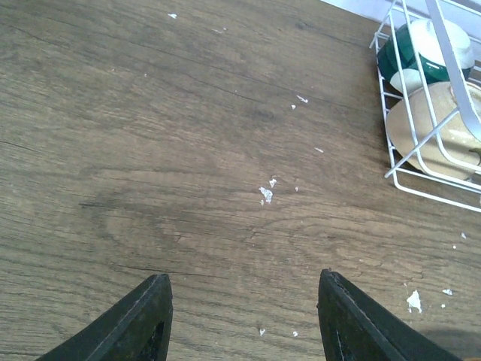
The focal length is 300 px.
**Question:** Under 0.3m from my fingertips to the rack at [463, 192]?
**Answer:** No

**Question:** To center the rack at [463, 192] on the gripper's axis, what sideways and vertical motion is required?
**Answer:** Right by 0.263m / down by 0.085m

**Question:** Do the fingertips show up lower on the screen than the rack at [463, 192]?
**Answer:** Yes

